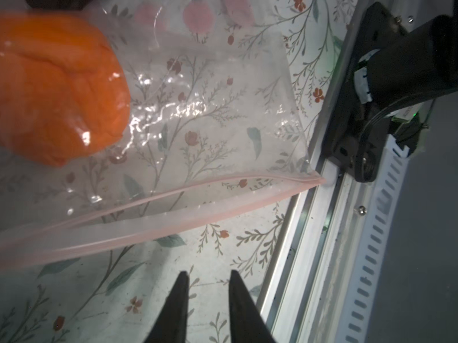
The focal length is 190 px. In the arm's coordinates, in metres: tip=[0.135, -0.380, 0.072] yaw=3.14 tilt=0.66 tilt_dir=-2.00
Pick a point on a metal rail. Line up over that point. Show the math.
Metal rail: pixel (304, 237)
Going straight down, the gripper lands at: (185, 249)
Offset right in the image ≈ 0.117 m
Offset up in the image ≈ 0.001 m
Image right, in the arm's axes = (cos(yaw), sin(yaw)) = (cos(3.14), sin(3.14)) = (-1.000, 0.002)
Image up, in the arm's axes = (-sin(yaw), cos(yaw)) = (-0.002, -1.000)
Move = offset right × image right + offset up × image up = 0.117 × (-1.000, 0.002) + 0.001 × (-0.002, -1.000) = (-0.117, -0.001) m
New position = tip + move = (0.135, -0.380) + (-0.117, -0.001) = (0.018, -0.381) m
Length of the move = √((-0.117)² + (-0.001)²) = 0.117 m
Lined up before moving (within 0.02 m)? 0.117 ≥ 0.02, so no
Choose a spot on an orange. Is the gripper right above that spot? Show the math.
Orange: pixel (45, 89)
Going straight down, the gripper lands at: (185, 249)
Offset right in the image ≈ -0.072 m
Offset up in the image ≈ 0.081 m
Image right, in the arm's axes = (cos(yaw), sin(yaw)) = (cos(3.14), sin(3.14)) = (-1.000, 0.002)
Image up, in the arm's axes = (-sin(yaw), cos(yaw)) = (-0.002, -1.000)
Move = offset right × image right + offset up × image up = -0.072 × (-1.000, 0.002) + 0.081 × (-0.002, -1.000) = (0.072, -0.081) m
New position = tip + move = (0.135, -0.380) + (0.072, -0.081) = (0.207, -0.461) m
Length of the move = √(0.072² + (-0.081)²) = 0.108 m
Lined up (within 0.02 m)? 0.108 ≥ 0.02, so no
